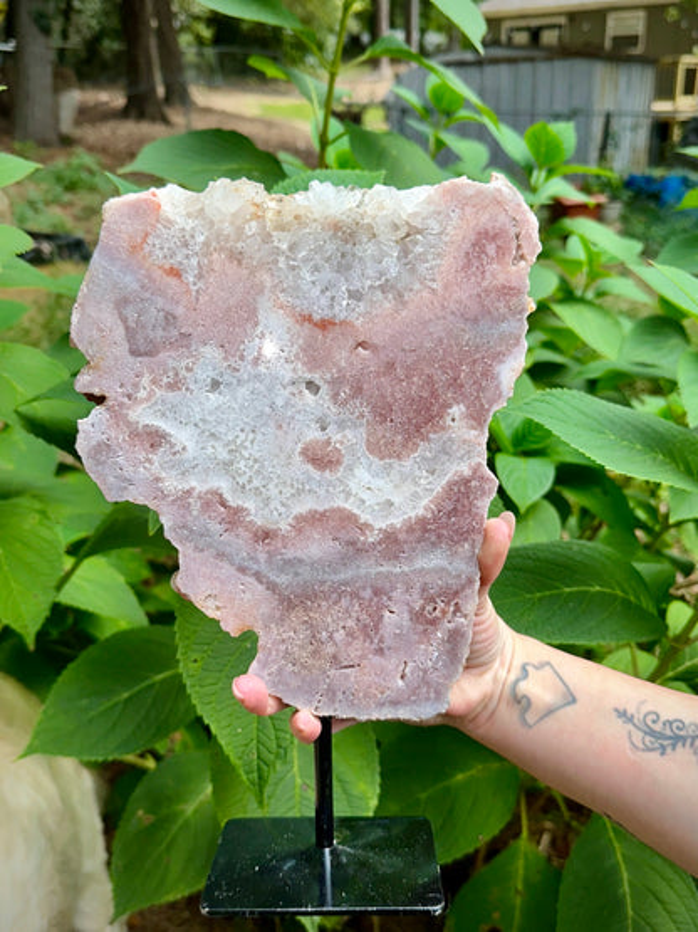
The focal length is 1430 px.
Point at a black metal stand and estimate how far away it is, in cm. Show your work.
Pixel: (324, 860)
Opposite edges: (212, 867), (435, 857)
Size in pixels = √((435 - 212)² + (867 - 857)²) = 223 px
Actual size ≈ 10.1 cm
Distance = focal length · actual size / size in pixels = 1430 · 10.1 / 223 = 64.8 cm
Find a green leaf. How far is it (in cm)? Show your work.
Pixel: (218, 701)
Opposite edges: (182, 600), (264, 805)
Size in pixels = √((264 - 182)² + (805 - 600)²) = 221 px
Actual size ≈ 10.4 cm
Distance = focal length · actual size / size in pixels = 1430 · 10.4 / 221 = 67.3 cm
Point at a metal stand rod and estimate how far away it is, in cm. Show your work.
Pixel: (324, 786)
Opposite edges: (324, 716), (324, 847)
Size in pixels = 847 - 716 = 131 px
Actual size ≈ 5.9 cm
Distance = focal length · actual size / size in pixels = 1430 · 5.9 / 131 = 64.4 cm
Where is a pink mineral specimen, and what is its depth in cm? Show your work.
Pixel: (314, 413)
Opposite edges: (259, 187), (375, 716)
Size in pixels = √((375 - 259)² + (716 - 187)²) = 542 px
Actual size ≈ 22.5 cm
Distance = focal length · actual size / size in pixels = 1430 · 22.5 / 542 = 59.4 cm
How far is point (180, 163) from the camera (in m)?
0.82
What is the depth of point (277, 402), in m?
0.60
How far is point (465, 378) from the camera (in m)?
0.59
